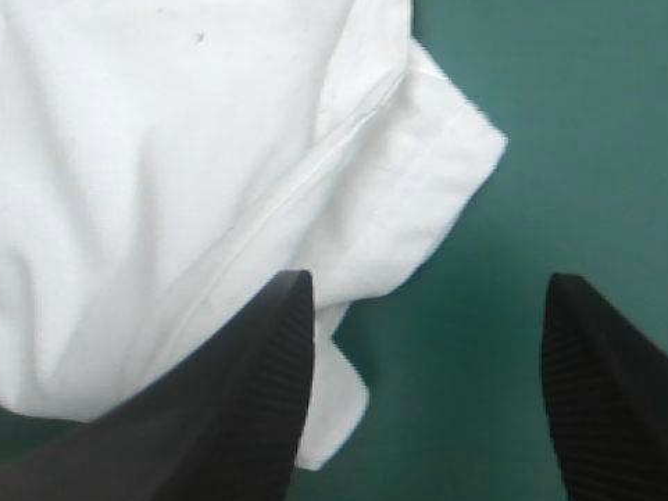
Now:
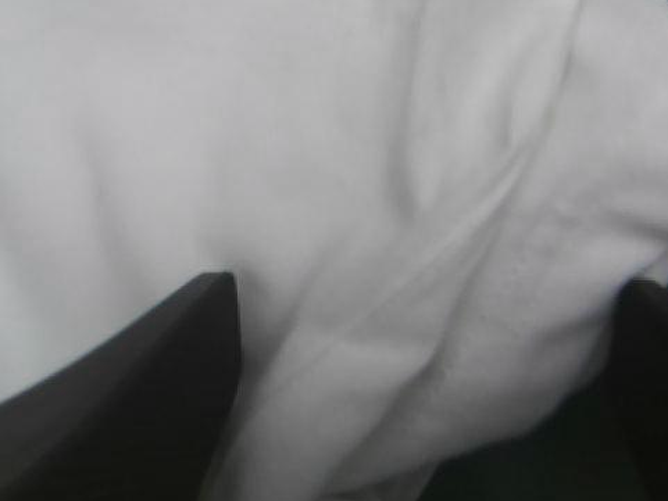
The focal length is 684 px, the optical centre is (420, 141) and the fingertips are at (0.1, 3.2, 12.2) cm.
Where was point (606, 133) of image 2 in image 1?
[429, 137]
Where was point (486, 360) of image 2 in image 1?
[372, 242]
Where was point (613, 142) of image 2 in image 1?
[432, 140]
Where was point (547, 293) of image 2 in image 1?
[406, 213]
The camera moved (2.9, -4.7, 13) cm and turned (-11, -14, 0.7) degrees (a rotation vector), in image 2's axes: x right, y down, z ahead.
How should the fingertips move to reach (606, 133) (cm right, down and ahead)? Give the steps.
Same point in image 1: (429, 137)
Lens distortion: small
With the camera's turn undone = (429, 137) rotated by (11, 14, -0.7) degrees = (602, 0)
Shift in y = 0 - 133 = -133 px
Pixels from centre = 0 - 141 = -141 px
Depth = (focal length * move down - pixels from centre * move ahead) / shift = (684 * (-4.7) - (-141) * 13) / (-133) = (-3214.8 - (-1833)) / (-133) = -1381.8 / (-133) = 10.4 cm
Right of the camera = (x - centre x) * depth / focal length = (606 - 420) * 10.4 / 684 = 2.8 cm
Down from the camera = (y - centre y) * depth / focal length = (133 - 141) * 10.4 / 684 = -0.1 cm
From the fingertips = (right, down, depth) - fingertips = (2.8, -0.1, 10.4) - (0.1, 3.2, 12.2) = (2.7, -3.3, -1.8) cm
Between the fingers? no
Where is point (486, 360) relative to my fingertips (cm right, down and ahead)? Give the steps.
Same point in image 1: (372, 242)
Lens distortion: small
With the camera's turn undone = (372, 242) rotated by (11, 14, -0.7) degrees = (541, 109)
Shift in y = 109 - 360 = -251 px
Pixels from centre = 109 - 141 = -32 px
Depth = (focal length * move down - pixels from centre * move ahead) / shift = (684 * (-4.7) - (-32) * 13) / (-251) = (-3214.8 - (-416)) / (-251) = -2798.8 / (-251) = 11.2 cm
Right of the camera = (x - centre x) * depth / focal length = (486 - 420) * 11.2 / 684 = 1.1 cm
Down from the camera = (y - centre y) * depth / focal length = (360 - 141) * 11.2 / 684 = 3.6 cm
From the fingertips = (right, down, depth) - fingertips = (1.1, 3.6, 11.2) - (0.1, 3.2, 12.2) = (1.0, 0.4, -1.0) cm
Between the fingers? yes
